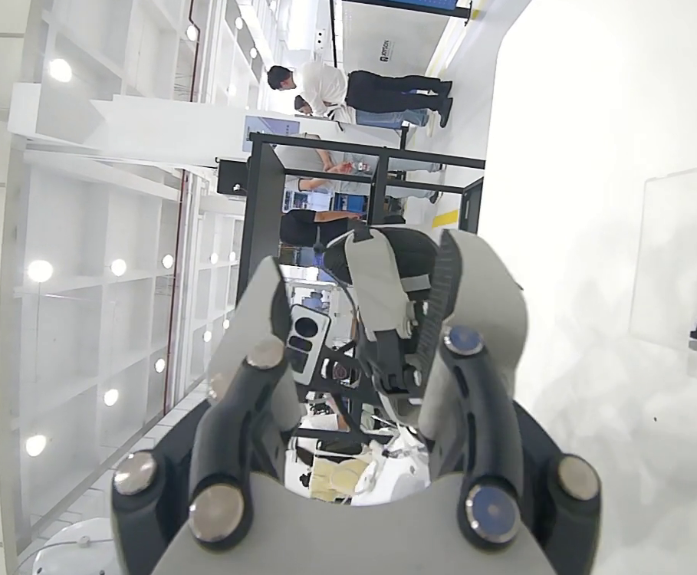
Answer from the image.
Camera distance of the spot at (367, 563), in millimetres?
Its depth is about 58 millimetres.
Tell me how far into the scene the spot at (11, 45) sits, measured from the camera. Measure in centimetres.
Roughly 228.5 centimetres from the viewpoint.
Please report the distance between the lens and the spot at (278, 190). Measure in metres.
1.022 metres.
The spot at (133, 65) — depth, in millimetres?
The depth is 3614 millimetres.
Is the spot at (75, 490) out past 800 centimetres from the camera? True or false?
False
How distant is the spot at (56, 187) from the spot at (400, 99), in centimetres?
Straight line: 299.7 centimetres.
